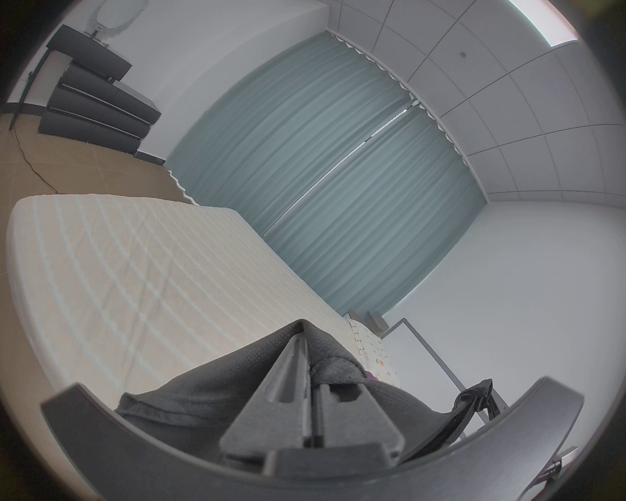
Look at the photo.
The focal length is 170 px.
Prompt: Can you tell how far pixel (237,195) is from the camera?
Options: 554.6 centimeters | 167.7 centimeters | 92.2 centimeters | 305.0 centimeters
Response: 167.7 centimeters

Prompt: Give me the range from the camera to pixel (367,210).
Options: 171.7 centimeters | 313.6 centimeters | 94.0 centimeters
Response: 171.7 centimeters

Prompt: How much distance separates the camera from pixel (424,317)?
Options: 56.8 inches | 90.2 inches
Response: 56.8 inches

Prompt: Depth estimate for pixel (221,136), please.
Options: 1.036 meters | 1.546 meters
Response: 1.546 meters

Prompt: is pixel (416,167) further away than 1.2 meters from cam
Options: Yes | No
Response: Yes

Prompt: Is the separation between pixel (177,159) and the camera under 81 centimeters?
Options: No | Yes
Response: No

